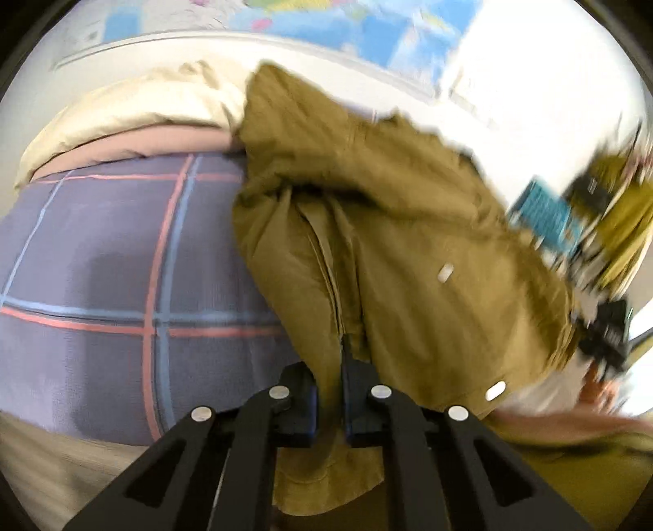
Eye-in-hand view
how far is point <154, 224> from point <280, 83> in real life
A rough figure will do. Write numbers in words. Twenty-two centimetres
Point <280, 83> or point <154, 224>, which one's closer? Point <154, 224>
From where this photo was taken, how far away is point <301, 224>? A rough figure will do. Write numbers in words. Nineteen centimetres
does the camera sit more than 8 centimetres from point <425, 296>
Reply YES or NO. YES
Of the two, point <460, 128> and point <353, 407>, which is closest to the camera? Point <353, 407>
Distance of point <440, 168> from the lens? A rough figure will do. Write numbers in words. Thirty-four centimetres
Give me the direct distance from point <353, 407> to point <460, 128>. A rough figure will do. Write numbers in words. Seventy-three centimetres
